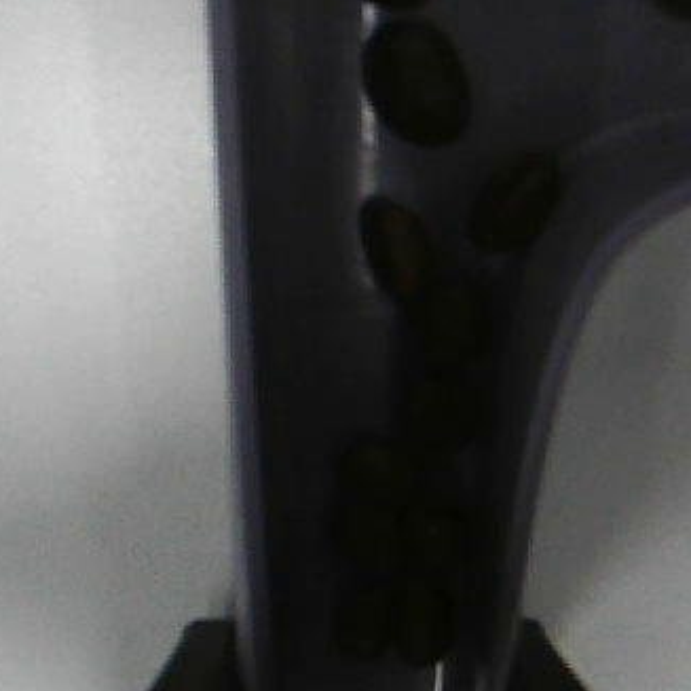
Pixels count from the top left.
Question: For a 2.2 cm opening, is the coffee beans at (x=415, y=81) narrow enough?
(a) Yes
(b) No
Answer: a

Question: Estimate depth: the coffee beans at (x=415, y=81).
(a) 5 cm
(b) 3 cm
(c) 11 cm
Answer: c

